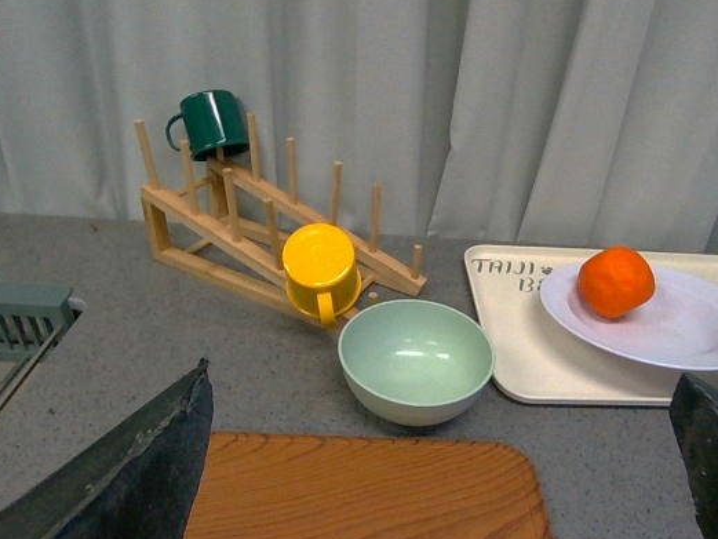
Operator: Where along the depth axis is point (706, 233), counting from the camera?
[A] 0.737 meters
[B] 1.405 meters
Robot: A
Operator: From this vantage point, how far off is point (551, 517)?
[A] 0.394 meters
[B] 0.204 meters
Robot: A
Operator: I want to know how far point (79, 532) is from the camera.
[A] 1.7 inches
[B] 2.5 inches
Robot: B
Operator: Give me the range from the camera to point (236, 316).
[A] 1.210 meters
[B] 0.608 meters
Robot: B
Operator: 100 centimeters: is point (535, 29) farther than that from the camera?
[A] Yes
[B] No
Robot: B
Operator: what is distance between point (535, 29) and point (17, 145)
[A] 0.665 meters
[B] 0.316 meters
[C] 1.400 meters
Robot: A
